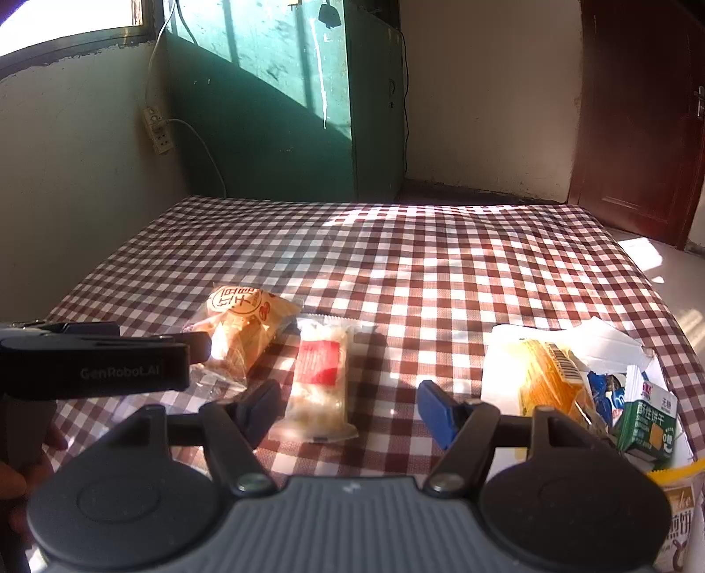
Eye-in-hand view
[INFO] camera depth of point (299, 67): 63.2 cm
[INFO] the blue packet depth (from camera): 19.7 cm
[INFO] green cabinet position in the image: (282, 110)
